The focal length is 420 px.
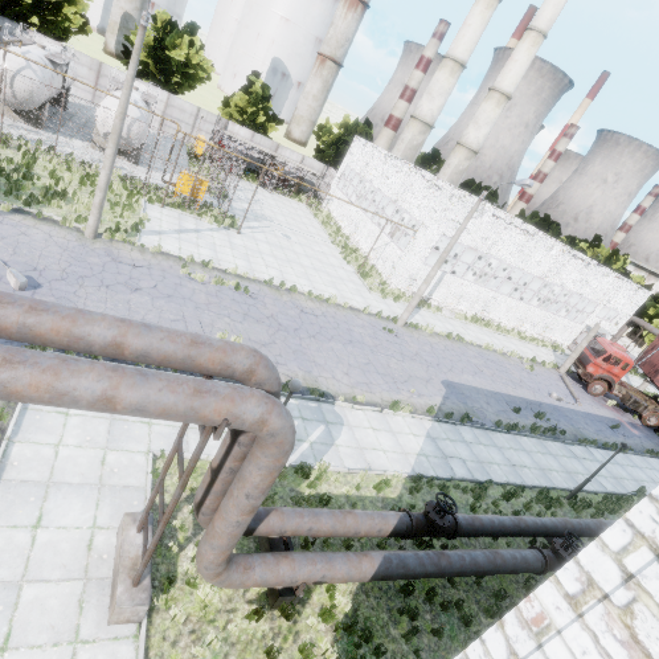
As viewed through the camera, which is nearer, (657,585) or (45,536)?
(657,585)

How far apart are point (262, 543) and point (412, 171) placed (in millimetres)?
29573

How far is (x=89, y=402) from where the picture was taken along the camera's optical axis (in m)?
4.71

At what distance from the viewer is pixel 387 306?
28.3 meters

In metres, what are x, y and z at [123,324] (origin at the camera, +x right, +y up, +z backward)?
(-2.81, 0.07, -5.64)

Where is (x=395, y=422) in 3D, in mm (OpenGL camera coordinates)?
(2567, -3657, -17181)

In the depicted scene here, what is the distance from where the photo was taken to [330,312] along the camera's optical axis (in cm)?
2307

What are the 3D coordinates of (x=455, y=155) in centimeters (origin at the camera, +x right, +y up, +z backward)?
(1446, 2010, -4848)

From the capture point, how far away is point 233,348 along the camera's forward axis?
6413 mm

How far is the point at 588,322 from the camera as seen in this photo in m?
41.1

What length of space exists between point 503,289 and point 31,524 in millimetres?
46805

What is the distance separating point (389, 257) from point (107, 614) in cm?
2863

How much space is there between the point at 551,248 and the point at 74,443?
35.0 metres

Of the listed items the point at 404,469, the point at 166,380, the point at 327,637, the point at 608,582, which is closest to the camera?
the point at 608,582

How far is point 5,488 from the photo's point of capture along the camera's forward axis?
8370 mm

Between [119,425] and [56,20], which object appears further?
[56,20]

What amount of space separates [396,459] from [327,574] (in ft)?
22.0

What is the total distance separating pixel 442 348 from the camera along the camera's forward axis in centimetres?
2659

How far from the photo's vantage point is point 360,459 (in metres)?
14.4

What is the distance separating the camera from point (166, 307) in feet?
52.9

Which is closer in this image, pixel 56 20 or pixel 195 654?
pixel 195 654

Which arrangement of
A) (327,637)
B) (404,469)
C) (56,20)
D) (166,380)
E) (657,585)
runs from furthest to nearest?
(56,20), (404,469), (327,637), (166,380), (657,585)

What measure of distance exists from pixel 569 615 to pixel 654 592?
2.21 ft
